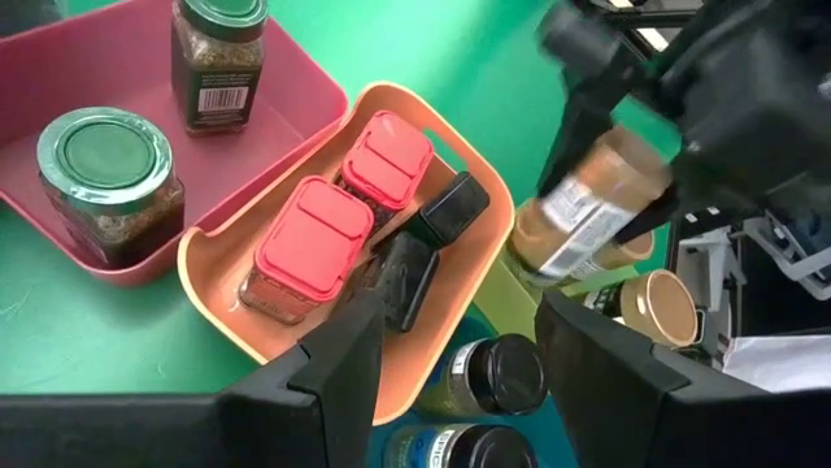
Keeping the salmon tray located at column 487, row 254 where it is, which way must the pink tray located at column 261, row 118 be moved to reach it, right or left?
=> Right
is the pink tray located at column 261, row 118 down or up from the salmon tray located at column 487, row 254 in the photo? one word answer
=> Up
